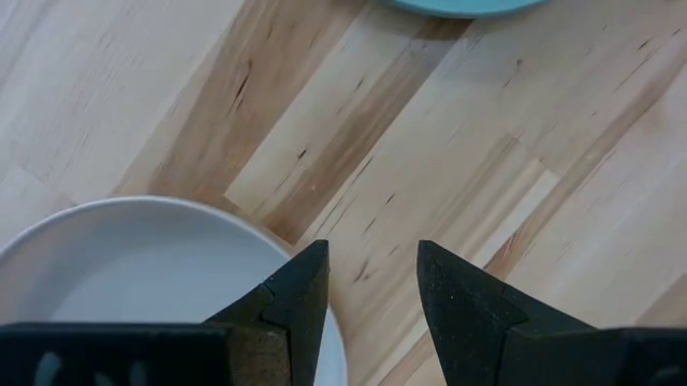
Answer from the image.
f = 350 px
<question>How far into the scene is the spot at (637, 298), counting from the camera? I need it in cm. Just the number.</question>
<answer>19.5</answer>
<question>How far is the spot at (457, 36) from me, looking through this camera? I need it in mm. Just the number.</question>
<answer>165</answer>
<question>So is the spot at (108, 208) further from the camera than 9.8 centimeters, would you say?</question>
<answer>Yes.</answer>
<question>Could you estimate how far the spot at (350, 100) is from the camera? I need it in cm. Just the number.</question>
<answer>16.8</answer>
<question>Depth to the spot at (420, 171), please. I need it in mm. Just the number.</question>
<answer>176</answer>
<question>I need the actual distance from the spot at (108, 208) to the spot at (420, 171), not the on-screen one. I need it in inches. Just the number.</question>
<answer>5.8</answer>
